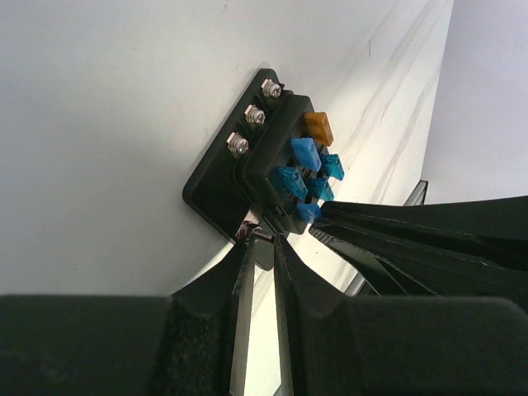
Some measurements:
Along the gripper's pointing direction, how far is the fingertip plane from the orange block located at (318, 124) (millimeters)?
34 millimeters
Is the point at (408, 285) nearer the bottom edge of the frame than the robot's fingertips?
yes
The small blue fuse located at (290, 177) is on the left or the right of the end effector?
right
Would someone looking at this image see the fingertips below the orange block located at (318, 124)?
yes
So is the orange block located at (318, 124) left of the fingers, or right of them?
right
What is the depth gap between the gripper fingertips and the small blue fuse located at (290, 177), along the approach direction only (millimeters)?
10 millimeters
